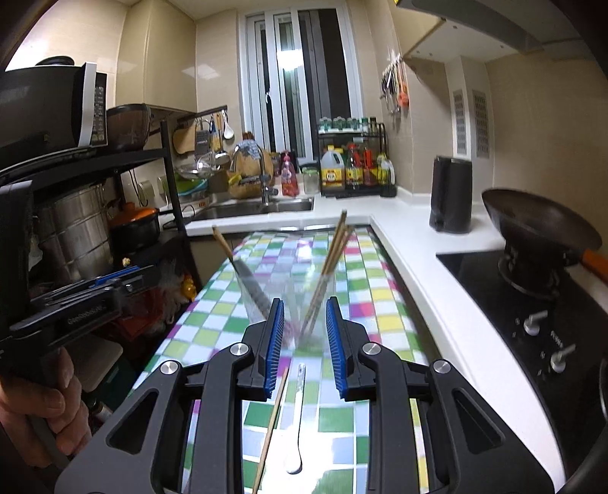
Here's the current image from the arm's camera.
depth from camera for the spot at (x=467, y=333)
(in inches)
Answer:
11.2
Does the spot at (x=417, y=388) appear closer to the camera than the spot at (x=295, y=182) in this picture?
Answer:
yes
Is the camera more than 25 inches away from the spot at (x=231, y=125)?
Answer:
yes
How far away from the viewer does the spot at (x=265, y=385) sit? (in inches)
Answer:
2.6
Quick one: depth of the spot at (x=470, y=171)? (in inches)
Answer:
22.6
